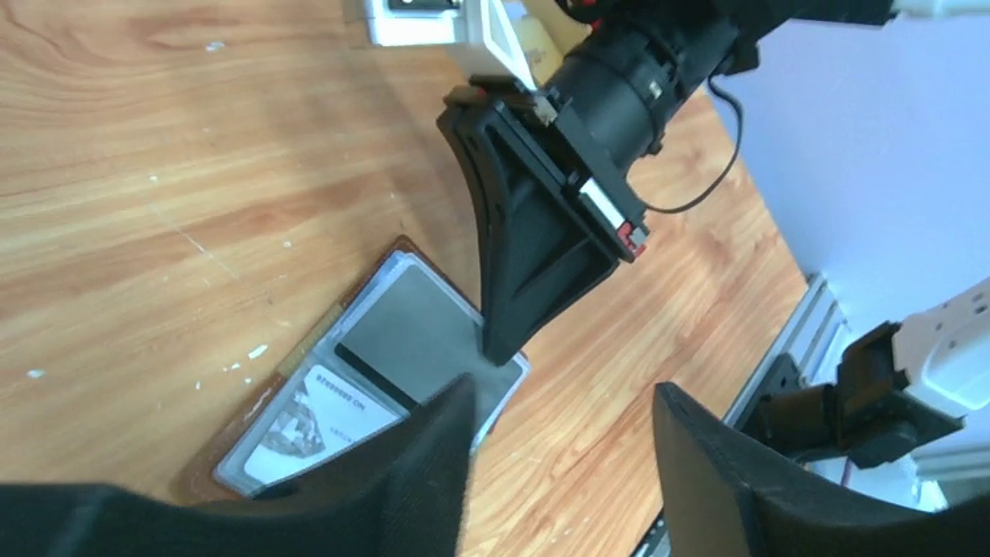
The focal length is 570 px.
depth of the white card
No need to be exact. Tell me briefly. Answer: Looks like 24 cm.
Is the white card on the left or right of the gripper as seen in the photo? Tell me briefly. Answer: Easy: left.
